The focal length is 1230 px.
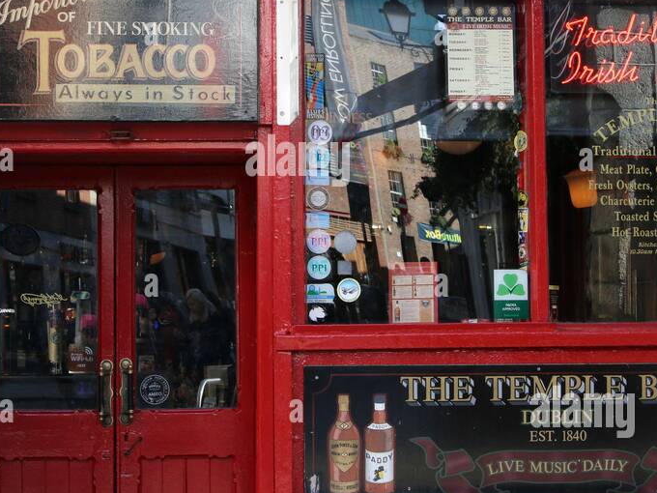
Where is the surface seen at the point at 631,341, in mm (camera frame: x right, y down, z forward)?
(1678, 526, 6897)

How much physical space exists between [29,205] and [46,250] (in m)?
0.29

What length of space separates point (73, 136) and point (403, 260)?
6.49 ft

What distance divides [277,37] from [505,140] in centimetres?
143

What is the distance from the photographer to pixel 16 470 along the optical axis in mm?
7035

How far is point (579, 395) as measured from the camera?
22.6 ft

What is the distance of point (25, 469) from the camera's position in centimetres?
704

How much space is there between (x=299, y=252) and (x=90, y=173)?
1369 millimetres

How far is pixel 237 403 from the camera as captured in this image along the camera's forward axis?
23.5 feet

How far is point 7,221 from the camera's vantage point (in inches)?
281

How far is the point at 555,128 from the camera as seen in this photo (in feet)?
23.2

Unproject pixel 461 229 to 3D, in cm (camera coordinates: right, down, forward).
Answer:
(76, -10, 704)

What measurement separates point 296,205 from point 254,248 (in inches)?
21.1

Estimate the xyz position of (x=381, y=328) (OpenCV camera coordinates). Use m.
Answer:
(0.29, 0.45, 6.90)

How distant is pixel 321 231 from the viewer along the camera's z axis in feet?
22.7

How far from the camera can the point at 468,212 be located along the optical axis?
7.04 m

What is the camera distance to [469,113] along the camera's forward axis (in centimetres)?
704

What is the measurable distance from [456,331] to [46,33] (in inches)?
111
